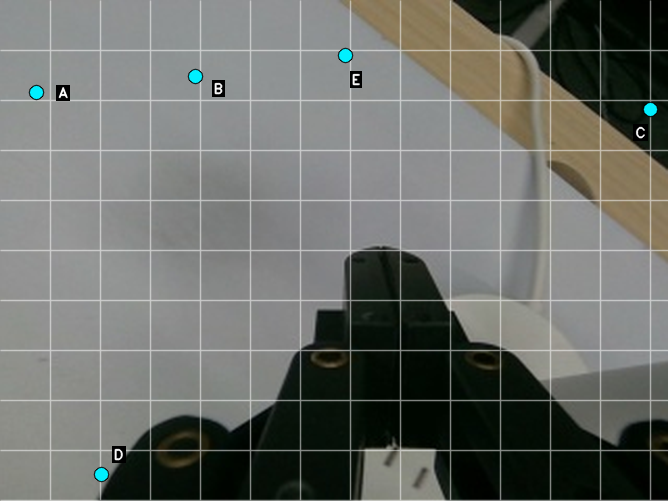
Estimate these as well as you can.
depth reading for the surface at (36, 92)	0.218 m
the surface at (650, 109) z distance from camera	1.018 m
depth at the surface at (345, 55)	0.271 m
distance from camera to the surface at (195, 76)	0.242 m
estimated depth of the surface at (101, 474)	0.168 m
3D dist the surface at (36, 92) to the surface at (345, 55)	0.165 m
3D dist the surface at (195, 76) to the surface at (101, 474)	0.192 m
